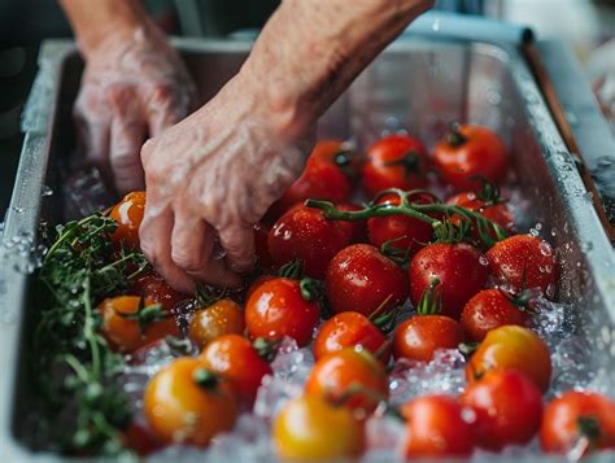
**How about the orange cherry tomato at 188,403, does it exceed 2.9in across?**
Nope.

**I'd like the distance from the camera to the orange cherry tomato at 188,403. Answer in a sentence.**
Relative to the camera, the orange cherry tomato at 188,403 sits at a depth of 65.8cm.

